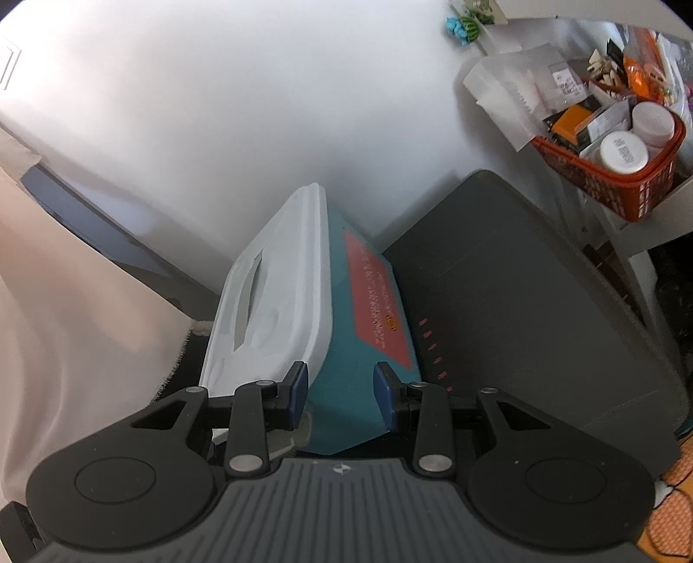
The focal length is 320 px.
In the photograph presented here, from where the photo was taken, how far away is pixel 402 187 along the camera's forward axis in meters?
0.48

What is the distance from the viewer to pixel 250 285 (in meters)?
0.34

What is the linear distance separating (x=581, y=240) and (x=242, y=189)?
634 mm

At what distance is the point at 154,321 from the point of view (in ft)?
1.16

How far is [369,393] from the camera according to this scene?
0.24 meters

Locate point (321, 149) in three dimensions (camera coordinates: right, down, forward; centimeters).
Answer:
(-3.1, -21.0, 43.4)

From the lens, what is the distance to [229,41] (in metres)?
0.31

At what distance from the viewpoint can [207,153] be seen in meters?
0.41

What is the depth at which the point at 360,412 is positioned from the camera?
0.25 meters

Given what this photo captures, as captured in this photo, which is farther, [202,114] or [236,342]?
[202,114]

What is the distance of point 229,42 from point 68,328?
1.363 feet

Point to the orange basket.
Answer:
(624, 190)

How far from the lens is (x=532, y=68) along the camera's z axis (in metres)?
0.28

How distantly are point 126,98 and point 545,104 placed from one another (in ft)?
1.88

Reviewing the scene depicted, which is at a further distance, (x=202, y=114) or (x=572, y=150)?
(x=202, y=114)

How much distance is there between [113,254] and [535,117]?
679 mm

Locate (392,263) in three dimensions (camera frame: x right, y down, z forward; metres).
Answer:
(0.069, -0.043, 0.443)

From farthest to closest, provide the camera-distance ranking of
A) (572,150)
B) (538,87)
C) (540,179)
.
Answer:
1. (540,179)
2. (538,87)
3. (572,150)
